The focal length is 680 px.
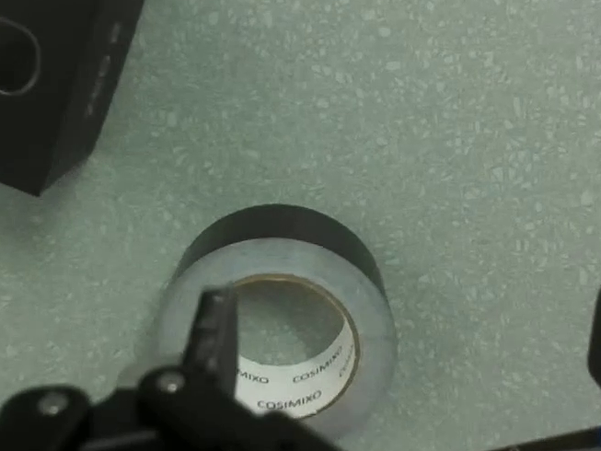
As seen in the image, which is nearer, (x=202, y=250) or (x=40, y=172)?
(x=40, y=172)

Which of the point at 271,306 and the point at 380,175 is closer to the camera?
the point at 380,175

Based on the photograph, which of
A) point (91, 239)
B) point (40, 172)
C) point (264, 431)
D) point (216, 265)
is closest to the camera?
point (264, 431)

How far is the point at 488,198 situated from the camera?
350 mm

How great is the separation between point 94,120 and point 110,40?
4.5cm

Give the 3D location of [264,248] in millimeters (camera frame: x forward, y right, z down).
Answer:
(307, -16, 10)

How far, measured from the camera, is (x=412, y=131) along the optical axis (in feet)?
1.112

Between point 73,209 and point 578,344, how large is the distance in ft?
0.935

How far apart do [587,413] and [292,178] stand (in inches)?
8.64

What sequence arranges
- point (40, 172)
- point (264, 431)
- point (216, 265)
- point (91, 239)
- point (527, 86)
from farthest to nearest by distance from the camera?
point (91, 239)
point (527, 86)
point (216, 265)
point (40, 172)
point (264, 431)

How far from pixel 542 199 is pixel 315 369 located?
15.0 centimetres

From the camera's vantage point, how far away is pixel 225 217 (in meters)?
0.355

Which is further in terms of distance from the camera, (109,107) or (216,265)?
(109,107)

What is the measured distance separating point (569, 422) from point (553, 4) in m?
0.233

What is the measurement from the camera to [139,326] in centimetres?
37.7

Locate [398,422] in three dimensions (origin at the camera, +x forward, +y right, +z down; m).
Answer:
(0.396, 0.057, 0.116)

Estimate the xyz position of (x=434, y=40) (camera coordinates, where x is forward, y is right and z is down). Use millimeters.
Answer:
(325, 64, -88)

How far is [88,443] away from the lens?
0.107 metres

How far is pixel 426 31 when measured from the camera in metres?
0.323

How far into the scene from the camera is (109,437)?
11.0 centimetres

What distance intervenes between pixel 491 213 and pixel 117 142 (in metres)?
0.196

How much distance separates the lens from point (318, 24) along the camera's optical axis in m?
0.322

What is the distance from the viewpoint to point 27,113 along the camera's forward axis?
26.1cm
